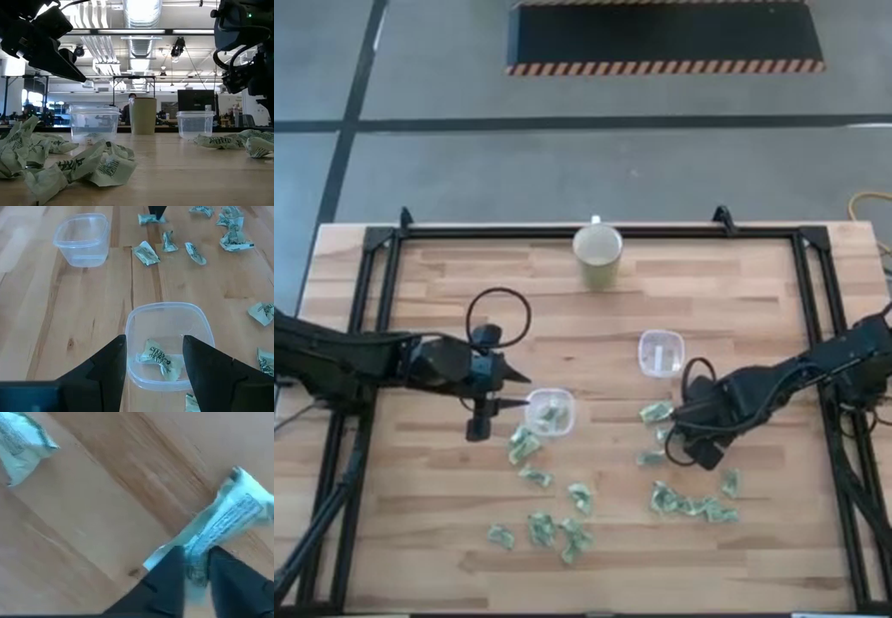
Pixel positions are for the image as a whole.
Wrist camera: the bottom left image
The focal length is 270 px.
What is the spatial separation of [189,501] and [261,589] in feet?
0.16

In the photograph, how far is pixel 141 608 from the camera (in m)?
0.06

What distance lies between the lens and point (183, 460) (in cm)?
10.1

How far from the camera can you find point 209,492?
10.4 centimetres

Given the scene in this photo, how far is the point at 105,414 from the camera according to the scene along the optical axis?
9.8cm

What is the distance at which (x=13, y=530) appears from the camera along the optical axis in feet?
0.38

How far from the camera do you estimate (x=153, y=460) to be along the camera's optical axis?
0.334ft

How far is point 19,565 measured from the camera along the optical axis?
0.392 feet

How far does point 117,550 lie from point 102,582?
17 millimetres

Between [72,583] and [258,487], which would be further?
[72,583]

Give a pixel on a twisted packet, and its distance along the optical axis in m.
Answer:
(233, 515), 0.095 m

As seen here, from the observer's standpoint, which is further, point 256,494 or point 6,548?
point 6,548

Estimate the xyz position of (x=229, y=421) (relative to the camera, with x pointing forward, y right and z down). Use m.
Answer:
(0.095, 0.033, -0.034)

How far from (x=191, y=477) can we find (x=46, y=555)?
6.6 cm

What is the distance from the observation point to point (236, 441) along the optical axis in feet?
0.32

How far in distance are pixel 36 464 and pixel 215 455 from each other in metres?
0.06

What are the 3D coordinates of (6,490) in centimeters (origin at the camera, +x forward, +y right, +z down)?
(10.9, -4.8, -0.9)
